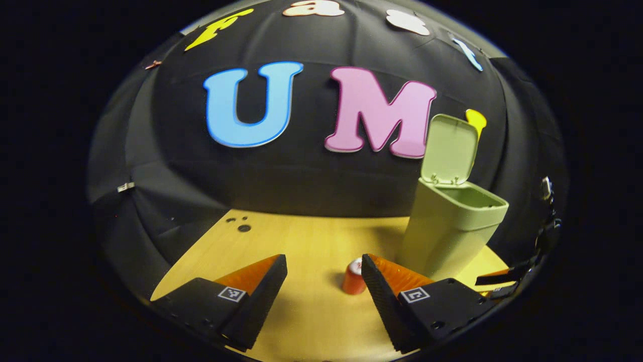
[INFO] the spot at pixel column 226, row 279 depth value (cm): 8.6
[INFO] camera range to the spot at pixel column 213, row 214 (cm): 60.9
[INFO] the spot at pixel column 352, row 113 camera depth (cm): 42.1
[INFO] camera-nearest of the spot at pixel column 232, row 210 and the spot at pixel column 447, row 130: spot at pixel column 447, row 130
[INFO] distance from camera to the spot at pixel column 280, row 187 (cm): 55.4
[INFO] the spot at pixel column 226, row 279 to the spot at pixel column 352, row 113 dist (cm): 49.3
